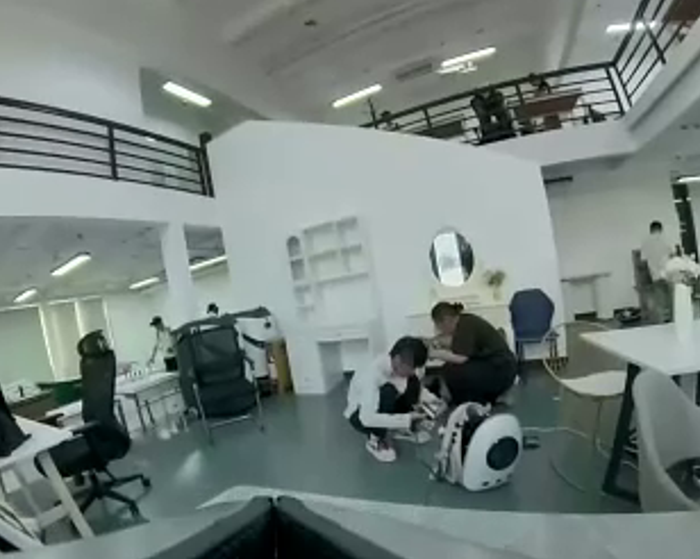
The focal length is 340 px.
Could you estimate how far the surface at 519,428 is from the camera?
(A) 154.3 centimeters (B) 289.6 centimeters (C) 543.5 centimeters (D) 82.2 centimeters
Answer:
A
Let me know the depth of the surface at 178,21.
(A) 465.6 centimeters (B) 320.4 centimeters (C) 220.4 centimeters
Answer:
A
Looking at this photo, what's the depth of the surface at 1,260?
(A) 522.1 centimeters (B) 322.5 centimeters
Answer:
B
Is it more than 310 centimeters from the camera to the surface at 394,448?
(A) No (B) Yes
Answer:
A
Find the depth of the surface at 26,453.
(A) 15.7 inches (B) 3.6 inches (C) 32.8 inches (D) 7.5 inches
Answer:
C
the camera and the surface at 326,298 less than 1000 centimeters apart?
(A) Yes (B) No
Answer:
A
